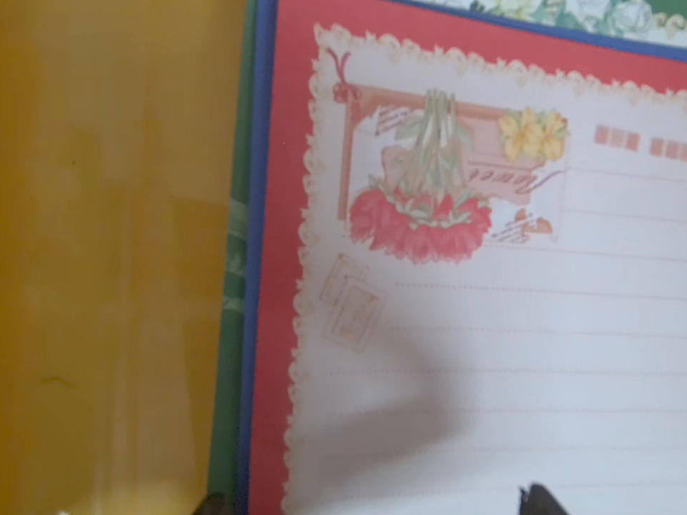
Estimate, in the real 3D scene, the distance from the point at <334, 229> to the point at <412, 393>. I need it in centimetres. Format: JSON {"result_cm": 3.9}
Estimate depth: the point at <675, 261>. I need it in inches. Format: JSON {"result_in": 4.2}
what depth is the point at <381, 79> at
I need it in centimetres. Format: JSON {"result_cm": 9.4}
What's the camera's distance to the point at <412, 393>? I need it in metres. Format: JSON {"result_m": 0.107}
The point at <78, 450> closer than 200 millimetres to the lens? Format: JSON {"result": true}
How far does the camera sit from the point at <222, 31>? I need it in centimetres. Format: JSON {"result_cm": 9.3}
